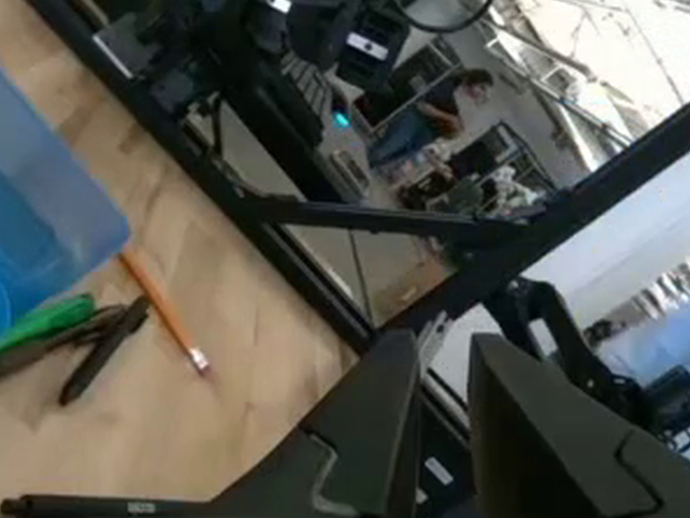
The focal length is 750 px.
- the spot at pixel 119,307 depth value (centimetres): 42.1
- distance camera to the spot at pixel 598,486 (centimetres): 6.4
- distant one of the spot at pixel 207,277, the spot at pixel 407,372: spot at pixel 207,277
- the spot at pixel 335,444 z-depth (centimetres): 7.1
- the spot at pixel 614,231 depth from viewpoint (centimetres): 296.8
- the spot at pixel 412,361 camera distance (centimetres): 9.5
